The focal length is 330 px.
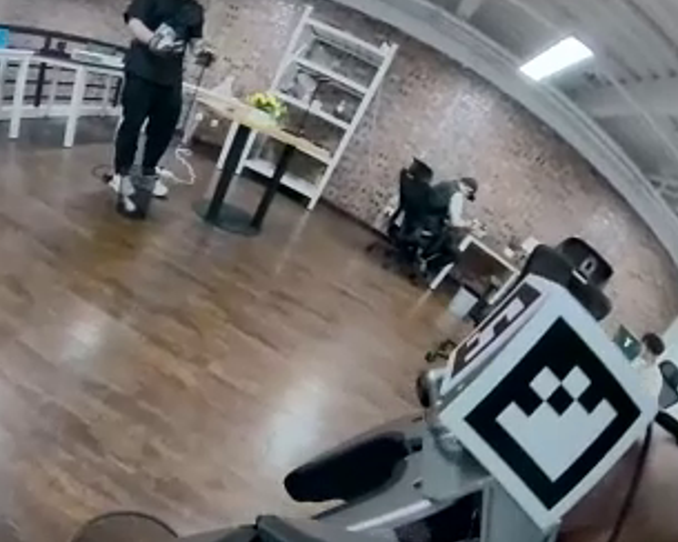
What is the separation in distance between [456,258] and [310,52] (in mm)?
2908

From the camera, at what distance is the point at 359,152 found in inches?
166.95

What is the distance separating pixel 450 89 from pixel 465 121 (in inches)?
16.01

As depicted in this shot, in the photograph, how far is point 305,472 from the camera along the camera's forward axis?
197mm

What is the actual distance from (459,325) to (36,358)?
3.29 metres

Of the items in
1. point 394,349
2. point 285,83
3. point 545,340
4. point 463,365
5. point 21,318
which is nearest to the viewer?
point 545,340

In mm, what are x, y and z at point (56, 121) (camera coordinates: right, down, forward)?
(-2873, -1839, 2802)

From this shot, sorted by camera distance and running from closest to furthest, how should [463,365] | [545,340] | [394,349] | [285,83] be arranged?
[545,340]
[463,365]
[394,349]
[285,83]

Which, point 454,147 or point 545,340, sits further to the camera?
point 454,147

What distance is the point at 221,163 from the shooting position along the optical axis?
3.71m

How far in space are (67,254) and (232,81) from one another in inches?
133.89

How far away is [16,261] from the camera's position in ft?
3.33

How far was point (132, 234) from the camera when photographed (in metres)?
1.64

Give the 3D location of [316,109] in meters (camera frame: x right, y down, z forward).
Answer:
(-0.189, -1.788, 3.713)

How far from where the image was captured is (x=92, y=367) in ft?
2.76

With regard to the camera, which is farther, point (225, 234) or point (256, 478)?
point (225, 234)

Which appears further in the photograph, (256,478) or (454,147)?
(454,147)

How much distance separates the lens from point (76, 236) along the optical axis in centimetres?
136.3

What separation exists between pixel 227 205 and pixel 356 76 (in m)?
2.45

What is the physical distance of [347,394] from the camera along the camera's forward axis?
1451mm

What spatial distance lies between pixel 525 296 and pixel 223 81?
14.966ft

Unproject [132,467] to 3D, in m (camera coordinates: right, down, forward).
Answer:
(-0.531, 0.507, 0.659)

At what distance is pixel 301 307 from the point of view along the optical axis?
6.207 ft
